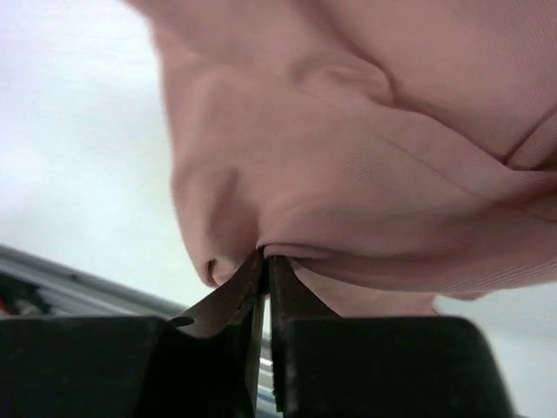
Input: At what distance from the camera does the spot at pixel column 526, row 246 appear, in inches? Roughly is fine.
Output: 4
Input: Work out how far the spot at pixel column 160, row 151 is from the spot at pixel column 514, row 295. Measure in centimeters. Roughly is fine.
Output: 16
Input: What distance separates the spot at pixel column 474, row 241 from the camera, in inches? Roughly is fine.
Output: 5
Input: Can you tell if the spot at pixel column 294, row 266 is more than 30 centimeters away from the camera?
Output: No
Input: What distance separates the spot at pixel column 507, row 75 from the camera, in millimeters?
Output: 92
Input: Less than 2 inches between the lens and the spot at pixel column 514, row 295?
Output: No
